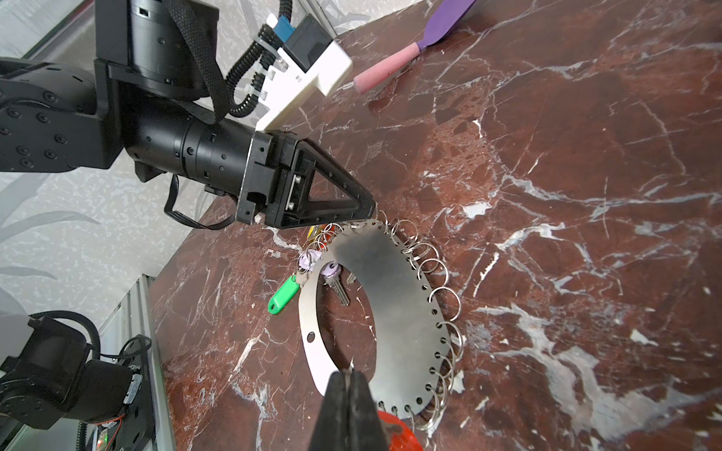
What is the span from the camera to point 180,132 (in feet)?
0.678

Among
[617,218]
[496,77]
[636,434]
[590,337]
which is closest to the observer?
[636,434]

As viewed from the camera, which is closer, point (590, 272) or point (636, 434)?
point (636, 434)

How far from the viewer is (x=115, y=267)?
0.594 metres

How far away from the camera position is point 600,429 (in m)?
0.145

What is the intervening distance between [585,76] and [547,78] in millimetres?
29

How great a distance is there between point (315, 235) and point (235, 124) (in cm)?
14.0

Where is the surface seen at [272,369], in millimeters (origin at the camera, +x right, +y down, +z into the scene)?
(-87, 131, 273)

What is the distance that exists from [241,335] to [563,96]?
0.388m

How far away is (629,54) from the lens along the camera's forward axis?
238 mm

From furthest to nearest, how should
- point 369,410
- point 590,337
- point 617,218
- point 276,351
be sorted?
point 276,351
point 617,218
point 590,337
point 369,410

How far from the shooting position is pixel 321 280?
0.288 meters

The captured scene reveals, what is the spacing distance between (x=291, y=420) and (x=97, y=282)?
0.619m

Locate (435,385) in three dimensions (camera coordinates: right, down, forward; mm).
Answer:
(46, 94, 184)

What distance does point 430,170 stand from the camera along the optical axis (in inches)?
11.52

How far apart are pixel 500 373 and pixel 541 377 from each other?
0.068 ft

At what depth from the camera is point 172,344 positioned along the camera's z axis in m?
0.397

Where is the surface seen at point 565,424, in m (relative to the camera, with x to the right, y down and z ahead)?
(0.102, 0.094, 0.151)

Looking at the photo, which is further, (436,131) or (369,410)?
(436,131)

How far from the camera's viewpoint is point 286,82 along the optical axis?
0.635 ft

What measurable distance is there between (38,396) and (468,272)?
43.1 cm

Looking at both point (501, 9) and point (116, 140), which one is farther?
point (501, 9)

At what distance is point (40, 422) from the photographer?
11.32 inches
